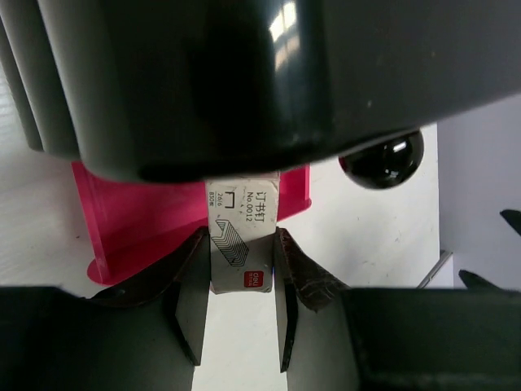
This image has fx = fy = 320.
Prompt: What distance lies between the knob and the tips of the gripper? [centimetres]
Response: 6.8

